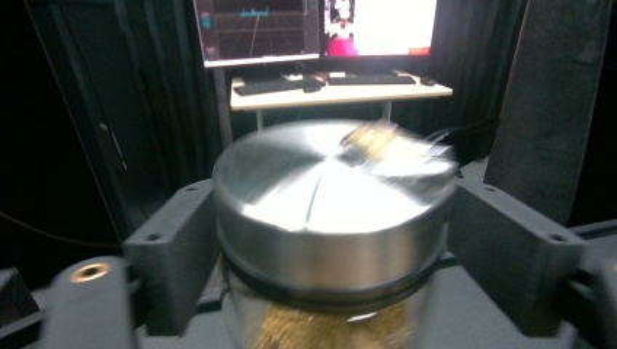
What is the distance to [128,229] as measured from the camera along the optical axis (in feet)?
4.424

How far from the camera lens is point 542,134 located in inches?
45.72

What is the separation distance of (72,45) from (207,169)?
1058 millimetres

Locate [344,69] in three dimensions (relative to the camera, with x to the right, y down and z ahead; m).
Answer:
(0.213, -0.638, 1.902)

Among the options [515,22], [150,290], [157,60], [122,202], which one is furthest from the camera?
[515,22]

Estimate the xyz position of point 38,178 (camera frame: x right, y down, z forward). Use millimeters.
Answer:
(-882, 11, 1022)

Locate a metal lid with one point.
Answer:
(331, 211)

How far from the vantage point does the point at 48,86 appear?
92.6cm

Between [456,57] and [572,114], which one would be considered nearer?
[572,114]

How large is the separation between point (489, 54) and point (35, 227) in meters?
2.649

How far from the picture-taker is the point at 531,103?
45.30 inches

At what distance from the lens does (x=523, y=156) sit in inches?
48.10

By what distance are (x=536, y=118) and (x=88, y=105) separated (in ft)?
5.312

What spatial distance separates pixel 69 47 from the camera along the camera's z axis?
102.7 cm

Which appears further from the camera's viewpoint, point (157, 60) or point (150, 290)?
point (157, 60)

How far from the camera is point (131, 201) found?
4.640 feet

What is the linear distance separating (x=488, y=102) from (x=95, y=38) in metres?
2.436

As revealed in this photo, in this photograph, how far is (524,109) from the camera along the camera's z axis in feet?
3.840
